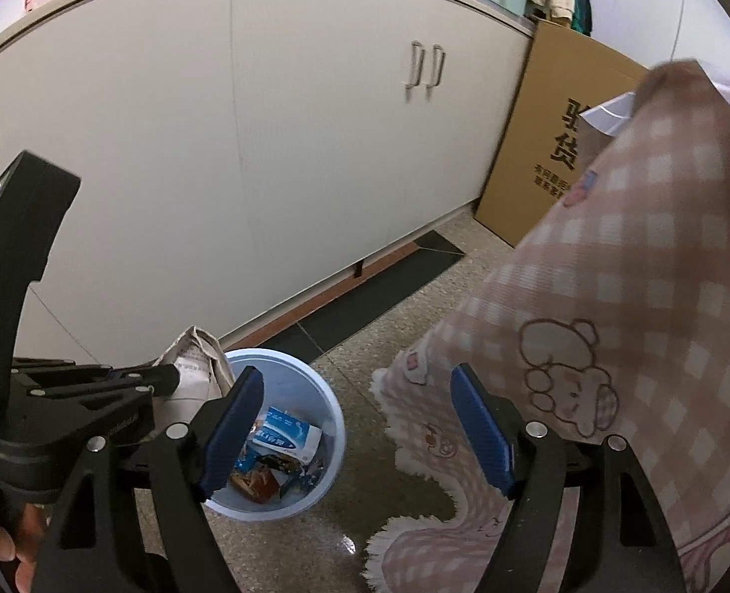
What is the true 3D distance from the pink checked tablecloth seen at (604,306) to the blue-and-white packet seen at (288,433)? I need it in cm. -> 56 cm.
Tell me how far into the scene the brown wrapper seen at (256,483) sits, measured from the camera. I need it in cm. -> 47 cm.
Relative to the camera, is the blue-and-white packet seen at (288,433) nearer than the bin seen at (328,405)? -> No.
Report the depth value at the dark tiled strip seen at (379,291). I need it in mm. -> 876 mm.
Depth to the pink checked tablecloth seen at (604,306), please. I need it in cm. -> 10 cm.
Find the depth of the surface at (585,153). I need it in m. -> 0.20 m.
